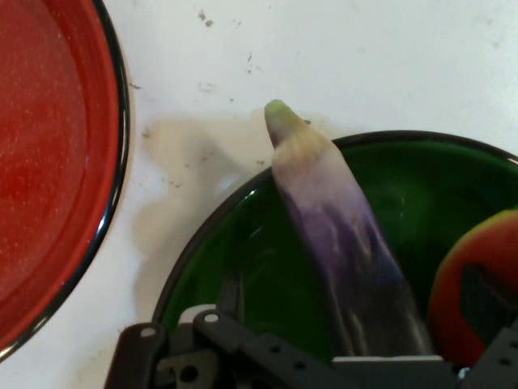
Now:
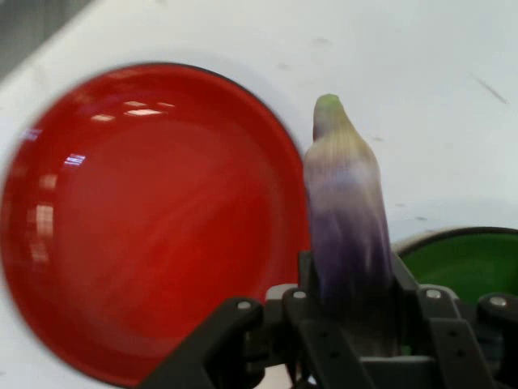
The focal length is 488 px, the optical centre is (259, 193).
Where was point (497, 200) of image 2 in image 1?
[421, 94]
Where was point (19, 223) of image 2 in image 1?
out of view
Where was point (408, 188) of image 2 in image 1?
[291, 77]
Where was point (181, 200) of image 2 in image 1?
out of view
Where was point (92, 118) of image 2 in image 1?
out of view
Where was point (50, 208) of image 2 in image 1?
out of view
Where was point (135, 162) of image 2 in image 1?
out of view
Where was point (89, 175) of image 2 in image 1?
out of view
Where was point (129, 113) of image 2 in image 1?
out of view
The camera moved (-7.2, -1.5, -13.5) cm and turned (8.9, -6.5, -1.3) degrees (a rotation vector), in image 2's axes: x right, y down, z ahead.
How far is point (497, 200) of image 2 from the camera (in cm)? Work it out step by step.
Same point in image 1: (421, 94)
Lens distortion: small
Without the rotation = (421, 94) rotated by (-8.9, 6.5, 1.3) degrees = (483, 173)
Disparity in y = 173 - 200 = -27 px
Pixels from centre = 173 - 193 = -20 px
Depth = (focal length · move down - pixels from centre · move ahead) / disparity = (488 · (-1.5) - (-20) · (-13.5)) / (-27) = (-732 - 270) / (-27) = -1002 / (-27) = 37.1 cm
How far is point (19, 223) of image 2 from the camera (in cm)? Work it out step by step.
Same point in image 1: out of view, so can't triangulate
Estimated depth ≈ 38.4 cm
